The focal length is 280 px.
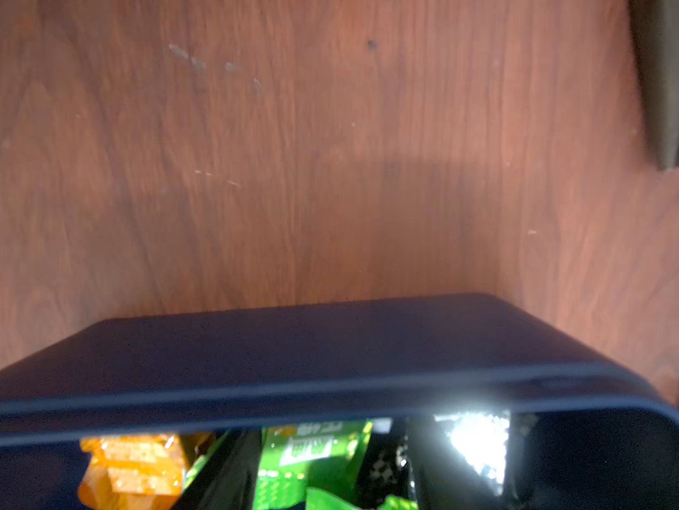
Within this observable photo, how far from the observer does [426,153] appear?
0.338 ft

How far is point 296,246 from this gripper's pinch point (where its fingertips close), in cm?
5.9

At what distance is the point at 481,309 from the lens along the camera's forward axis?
0.10 meters

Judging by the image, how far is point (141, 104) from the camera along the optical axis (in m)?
0.10

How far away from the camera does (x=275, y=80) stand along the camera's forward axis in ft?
0.33

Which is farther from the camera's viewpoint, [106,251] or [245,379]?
[106,251]

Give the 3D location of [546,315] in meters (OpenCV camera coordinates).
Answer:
(0.082, 0.023, 0.112)

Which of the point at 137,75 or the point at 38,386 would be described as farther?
the point at 137,75

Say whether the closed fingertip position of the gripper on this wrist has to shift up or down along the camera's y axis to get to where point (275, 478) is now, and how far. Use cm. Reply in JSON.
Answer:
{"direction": "down", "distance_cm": 2.4}

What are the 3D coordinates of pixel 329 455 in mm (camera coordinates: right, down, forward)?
(-4, 68, 102)

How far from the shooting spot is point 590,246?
0.11 m

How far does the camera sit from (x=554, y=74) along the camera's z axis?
9.9 cm

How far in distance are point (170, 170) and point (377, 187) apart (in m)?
0.08

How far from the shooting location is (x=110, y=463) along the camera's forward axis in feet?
0.33

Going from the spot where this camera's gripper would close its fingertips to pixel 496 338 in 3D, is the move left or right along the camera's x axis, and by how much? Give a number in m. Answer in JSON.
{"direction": "right", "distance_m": 0.043}

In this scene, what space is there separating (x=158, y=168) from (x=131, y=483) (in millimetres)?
109

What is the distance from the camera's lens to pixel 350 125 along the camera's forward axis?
10.2cm

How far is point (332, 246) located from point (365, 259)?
0.01m

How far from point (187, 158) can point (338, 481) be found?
0.12 meters

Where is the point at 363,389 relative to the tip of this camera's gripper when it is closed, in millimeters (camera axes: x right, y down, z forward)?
(6, -24, -32)

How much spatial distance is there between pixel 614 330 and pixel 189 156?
0.17m

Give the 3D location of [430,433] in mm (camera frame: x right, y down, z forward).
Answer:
(26, 47, 80)

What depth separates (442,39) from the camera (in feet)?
0.32

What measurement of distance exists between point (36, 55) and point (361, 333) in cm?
14.1

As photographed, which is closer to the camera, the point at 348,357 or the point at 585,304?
the point at 348,357
